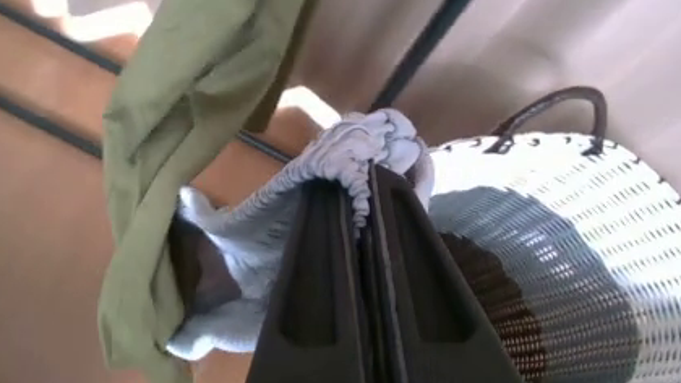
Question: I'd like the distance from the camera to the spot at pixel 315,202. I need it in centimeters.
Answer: That's 10.1 cm.

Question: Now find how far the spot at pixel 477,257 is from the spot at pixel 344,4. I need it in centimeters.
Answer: Around 46.9 cm, point to point.

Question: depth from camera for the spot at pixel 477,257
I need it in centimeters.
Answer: Approximately 90.0 cm.

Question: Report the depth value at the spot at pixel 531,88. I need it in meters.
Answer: Looks like 0.778 m.

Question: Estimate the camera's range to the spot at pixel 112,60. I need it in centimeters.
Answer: That's 96.6 cm.

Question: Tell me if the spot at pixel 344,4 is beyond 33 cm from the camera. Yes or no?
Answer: Yes

